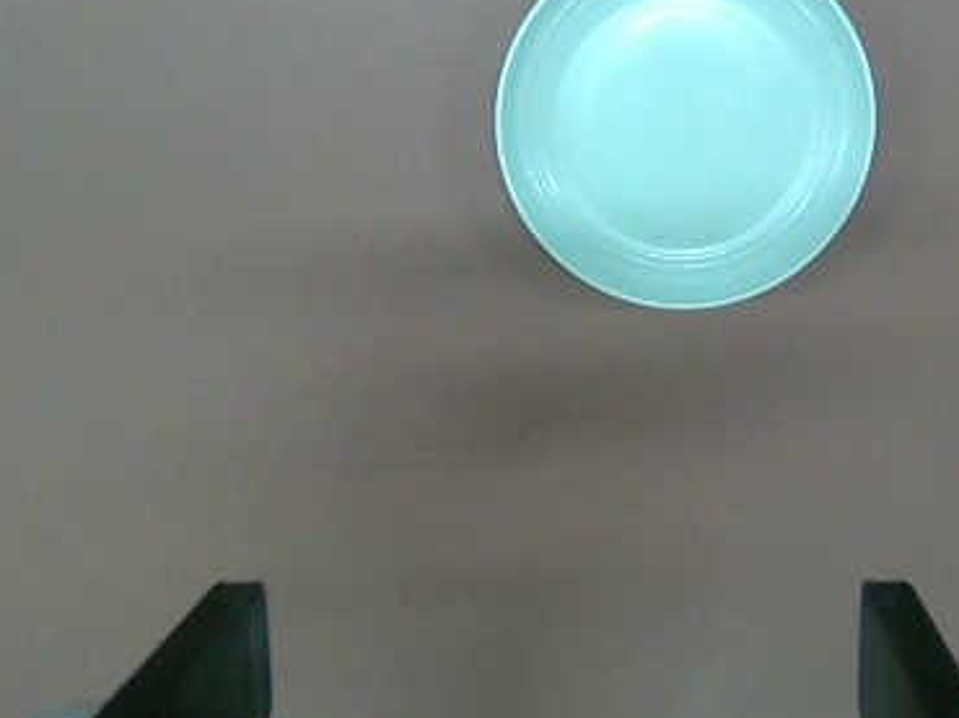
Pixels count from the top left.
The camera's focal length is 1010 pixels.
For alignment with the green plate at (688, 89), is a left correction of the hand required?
nope
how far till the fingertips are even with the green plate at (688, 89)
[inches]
Estimated 15.1in.
